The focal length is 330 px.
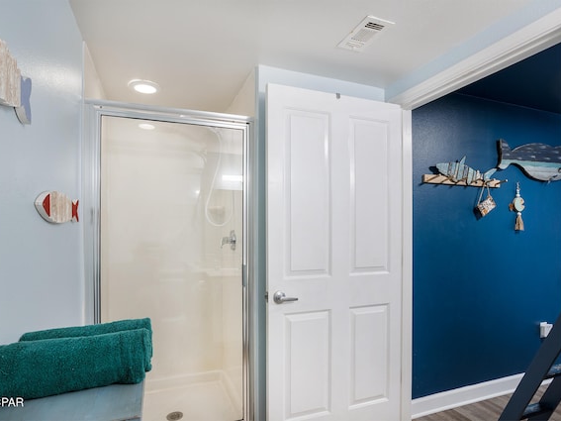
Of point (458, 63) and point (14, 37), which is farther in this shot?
point (458, 63)

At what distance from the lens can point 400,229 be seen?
7.12 feet

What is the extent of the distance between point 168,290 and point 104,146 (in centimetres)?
94

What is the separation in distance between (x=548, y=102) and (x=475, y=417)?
2.50 meters

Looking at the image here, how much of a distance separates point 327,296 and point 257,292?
1.37 feet

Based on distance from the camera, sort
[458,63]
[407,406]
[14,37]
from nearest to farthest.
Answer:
[14,37] < [458,63] < [407,406]

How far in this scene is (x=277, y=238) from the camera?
1.83 m

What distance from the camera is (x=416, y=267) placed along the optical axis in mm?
2351

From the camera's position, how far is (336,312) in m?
1.97

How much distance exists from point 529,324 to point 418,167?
68.9 inches

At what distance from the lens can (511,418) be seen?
1.30 m

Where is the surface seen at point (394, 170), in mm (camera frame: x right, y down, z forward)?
(730, -255, 2134)

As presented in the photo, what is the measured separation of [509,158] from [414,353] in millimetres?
1725

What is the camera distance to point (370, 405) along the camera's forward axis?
2043mm

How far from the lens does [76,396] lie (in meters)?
0.76

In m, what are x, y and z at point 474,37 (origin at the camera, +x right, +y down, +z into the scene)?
(0.98, -0.88, 1.70)

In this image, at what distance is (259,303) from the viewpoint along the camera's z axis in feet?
6.60

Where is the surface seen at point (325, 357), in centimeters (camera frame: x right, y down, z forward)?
(26, 86, 193)

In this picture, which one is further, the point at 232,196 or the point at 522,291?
the point at 522,291

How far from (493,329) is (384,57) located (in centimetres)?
225

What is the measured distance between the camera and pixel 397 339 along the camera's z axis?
2.15 metres

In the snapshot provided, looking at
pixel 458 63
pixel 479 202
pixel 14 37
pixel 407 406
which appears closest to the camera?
pixel 14 37

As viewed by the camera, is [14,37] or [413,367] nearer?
[14,37]
